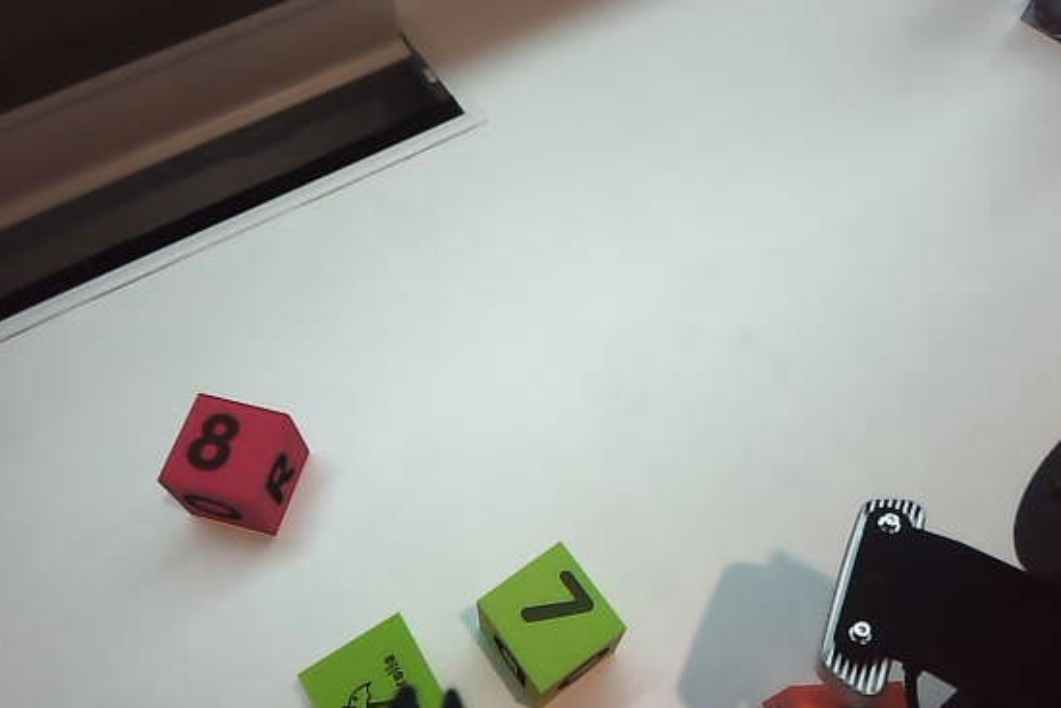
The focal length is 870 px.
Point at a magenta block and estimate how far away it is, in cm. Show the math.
Location: (232, 463)
Edge pixels: (176, 438), (296, 486)
Apparent size = √((296 - 176)² + (486 - 438)²) = 129 px
Real size ≈ 6.7 cm
Depth = focal length · real size / apparent size = 870 · 6.7 / 129 = 45.2 cm
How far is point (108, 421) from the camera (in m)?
0.507
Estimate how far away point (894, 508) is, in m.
0.329
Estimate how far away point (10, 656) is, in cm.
44.6
